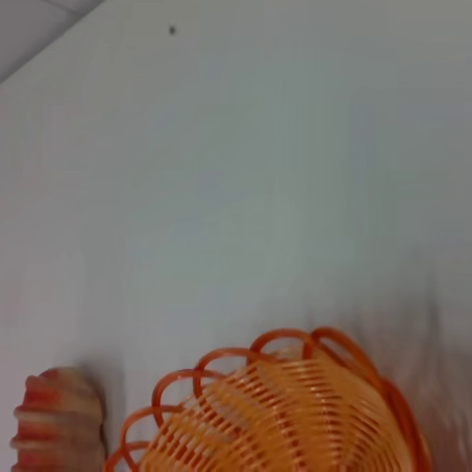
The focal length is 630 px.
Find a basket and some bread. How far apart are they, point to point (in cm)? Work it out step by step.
Basket: at (287, 421), depth ≈ 23.4 cm
Bread: at (58, 425), depth ≈ 34.5 cm
Offset in the image plane ≈ 12.7 cm
Depth offset = 34.5 − 23.4 = 11.1 cm
Total distance = √(offset in the image plane² + depth offset²) = √(12.7² + 11.1²) = 16.9 cm
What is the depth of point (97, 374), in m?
0.382
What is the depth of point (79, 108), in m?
0.450
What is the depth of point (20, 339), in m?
0.461
